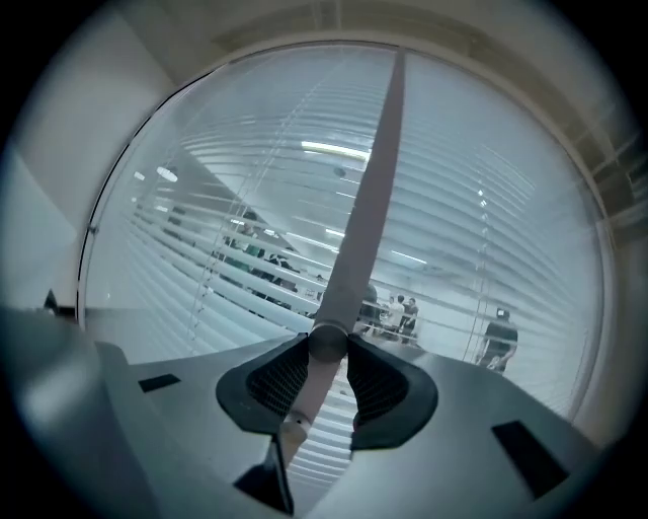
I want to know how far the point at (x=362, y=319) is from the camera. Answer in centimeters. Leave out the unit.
12.2
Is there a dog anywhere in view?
No, no dog is visible.
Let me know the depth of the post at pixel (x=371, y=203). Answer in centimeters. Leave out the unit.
13.1
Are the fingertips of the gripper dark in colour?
Yes, the gripper's fingertips are black.
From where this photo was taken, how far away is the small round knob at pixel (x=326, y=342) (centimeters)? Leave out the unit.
10.5
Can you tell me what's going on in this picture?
A gripper with dark fingertips is in front of a window with white horizontal blinds, and several people are visible in a lit room beyond the glass.
